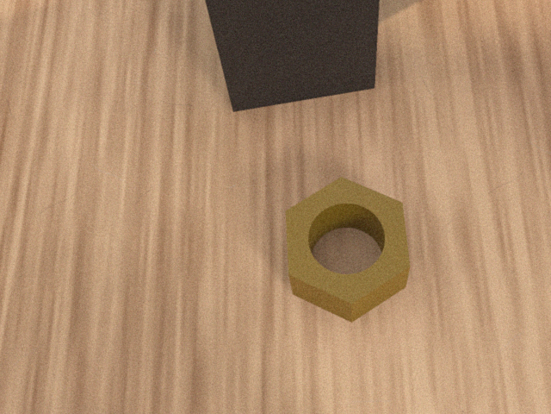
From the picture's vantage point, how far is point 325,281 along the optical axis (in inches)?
9.92

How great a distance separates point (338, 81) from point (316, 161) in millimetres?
31

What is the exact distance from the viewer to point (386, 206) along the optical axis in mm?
261

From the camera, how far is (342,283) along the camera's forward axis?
0.824 feet

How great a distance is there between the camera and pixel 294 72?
11.27 inches

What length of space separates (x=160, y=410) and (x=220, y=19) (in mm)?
127

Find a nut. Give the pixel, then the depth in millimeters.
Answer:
(353, 214), 270 millimeters

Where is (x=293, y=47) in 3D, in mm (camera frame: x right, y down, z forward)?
(6, -54, 272)

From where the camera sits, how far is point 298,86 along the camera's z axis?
0.295 metres

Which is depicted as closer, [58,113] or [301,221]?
[301,221]

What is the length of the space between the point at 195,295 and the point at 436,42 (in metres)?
0.135

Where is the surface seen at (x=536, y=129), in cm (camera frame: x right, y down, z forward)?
(9.5, -2.8, 29.1)

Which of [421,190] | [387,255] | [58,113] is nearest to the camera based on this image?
[387,255]

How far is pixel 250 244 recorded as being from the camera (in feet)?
0.923

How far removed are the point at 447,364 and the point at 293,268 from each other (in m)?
0.059

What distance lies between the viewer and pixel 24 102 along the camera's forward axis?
0.315 metres

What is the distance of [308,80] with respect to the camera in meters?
0.292

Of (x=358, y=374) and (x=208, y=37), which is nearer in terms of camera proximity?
(x=358, y=374)
